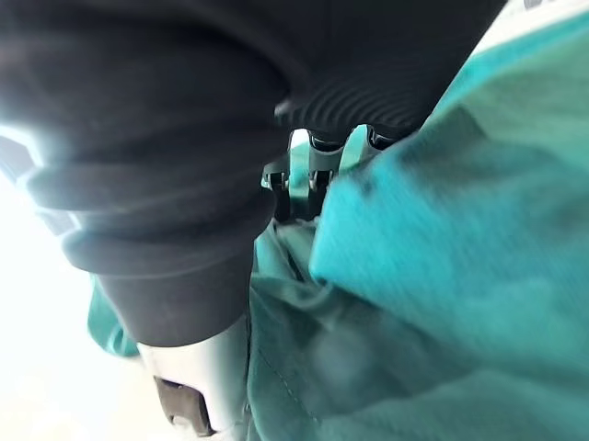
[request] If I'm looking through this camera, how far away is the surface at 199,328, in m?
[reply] 0.065 meters
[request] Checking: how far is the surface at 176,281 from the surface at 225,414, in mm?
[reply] 47 millimeters
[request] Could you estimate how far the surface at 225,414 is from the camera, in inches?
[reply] 3.1 inches
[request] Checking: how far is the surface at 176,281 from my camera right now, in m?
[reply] 0.058 meters
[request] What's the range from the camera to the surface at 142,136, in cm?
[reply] 4.2 centimeters
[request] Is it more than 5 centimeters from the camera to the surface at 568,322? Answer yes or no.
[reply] yes
